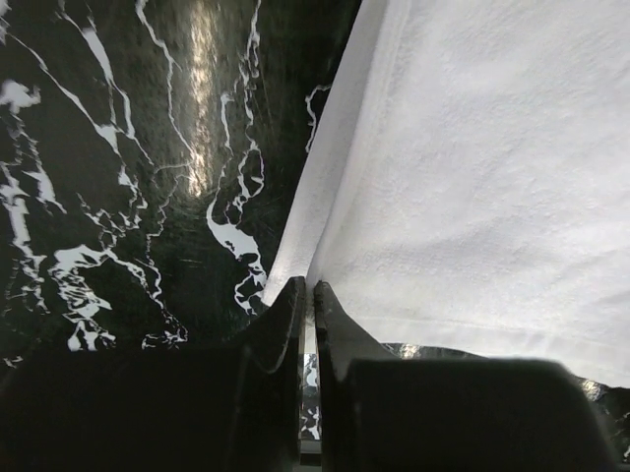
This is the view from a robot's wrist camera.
What's the camera's distance to the spot at pixel (495, 398)? Roughly 3.1cm.
The spot at pixel (22, 220) — depth? Roughly 17.9cm.
When you look at this photo, can you tell me which of the two, the spot at pixel (506, 424) or the spot at pixel (445, 110), is positioned farther away from the camera that took it? The spot at pixel (445, 110).
